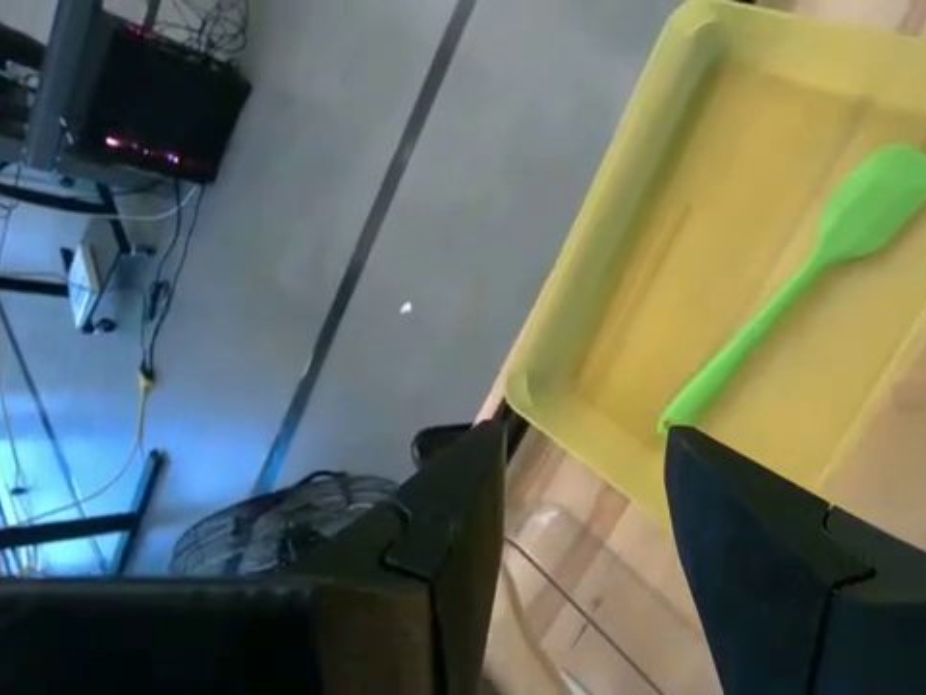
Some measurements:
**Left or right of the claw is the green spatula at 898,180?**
Easy: right.

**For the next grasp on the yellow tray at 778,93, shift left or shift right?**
Right, that's it.

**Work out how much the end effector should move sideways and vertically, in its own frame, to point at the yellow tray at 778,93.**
You'd move 13.7 centimetres right and 7.4 centimetres up.

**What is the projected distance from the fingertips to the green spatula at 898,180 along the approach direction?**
23.4 centimetres or so.

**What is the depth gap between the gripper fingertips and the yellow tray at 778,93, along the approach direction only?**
29.9 centimetres along the approach axis.

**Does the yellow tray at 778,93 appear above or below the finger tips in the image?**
The yellow tray at 778,93 appears above the finger tips in the image.

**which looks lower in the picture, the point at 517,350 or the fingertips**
The fingertips are lower in the picture.

